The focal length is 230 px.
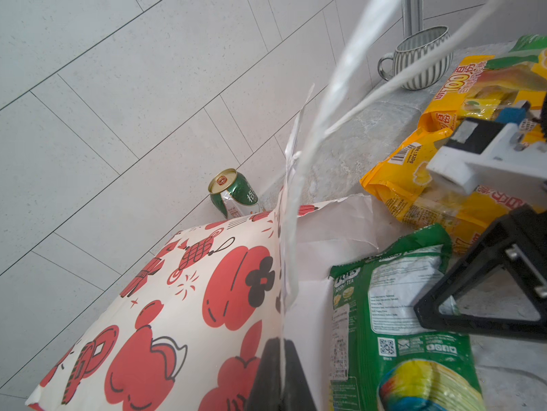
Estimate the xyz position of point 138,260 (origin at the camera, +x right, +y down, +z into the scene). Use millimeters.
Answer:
(-255, 99, 432)

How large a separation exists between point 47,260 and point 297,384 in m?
0.468

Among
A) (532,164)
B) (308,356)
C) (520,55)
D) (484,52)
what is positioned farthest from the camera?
(484,52)

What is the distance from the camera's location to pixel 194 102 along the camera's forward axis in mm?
414

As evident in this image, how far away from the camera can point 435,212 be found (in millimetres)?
261

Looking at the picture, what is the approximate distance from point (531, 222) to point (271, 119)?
0.448 meters

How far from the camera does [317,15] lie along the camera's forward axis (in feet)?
1.631

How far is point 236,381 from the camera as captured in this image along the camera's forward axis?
107 millimetres

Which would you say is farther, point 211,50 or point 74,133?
point 211,50

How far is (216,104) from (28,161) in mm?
284

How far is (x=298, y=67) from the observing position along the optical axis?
50.8cm

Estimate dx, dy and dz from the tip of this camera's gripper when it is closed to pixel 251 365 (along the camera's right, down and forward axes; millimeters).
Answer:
(-11, 17, 16)

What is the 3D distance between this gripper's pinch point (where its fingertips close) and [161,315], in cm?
11.7

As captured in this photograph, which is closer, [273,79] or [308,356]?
[308,356]

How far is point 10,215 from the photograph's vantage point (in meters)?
0.323

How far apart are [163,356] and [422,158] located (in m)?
0.339

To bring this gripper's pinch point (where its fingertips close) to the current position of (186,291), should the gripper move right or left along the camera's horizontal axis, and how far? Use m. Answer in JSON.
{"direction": "left", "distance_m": 0.068}

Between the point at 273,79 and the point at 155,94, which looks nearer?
the point at 155,94

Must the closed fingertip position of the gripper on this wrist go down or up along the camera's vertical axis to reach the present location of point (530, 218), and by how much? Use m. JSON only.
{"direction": "up", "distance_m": 0.049}

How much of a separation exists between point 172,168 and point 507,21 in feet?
2.451

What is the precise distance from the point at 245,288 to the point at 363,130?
17.53 inches

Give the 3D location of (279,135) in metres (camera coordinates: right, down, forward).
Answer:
(0.014, -0.148, 0.529)

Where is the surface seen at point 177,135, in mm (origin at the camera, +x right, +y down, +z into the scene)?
(-170, -114, 414)

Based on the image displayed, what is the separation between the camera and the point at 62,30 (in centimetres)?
30.5

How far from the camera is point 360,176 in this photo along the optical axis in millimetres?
397

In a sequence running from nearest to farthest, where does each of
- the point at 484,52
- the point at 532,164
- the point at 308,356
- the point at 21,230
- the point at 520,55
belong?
the point at 532,164, the point at 308,356, the point at 520,55, the point at 21,230, the point at 484,52

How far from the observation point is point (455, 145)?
6.98 inches
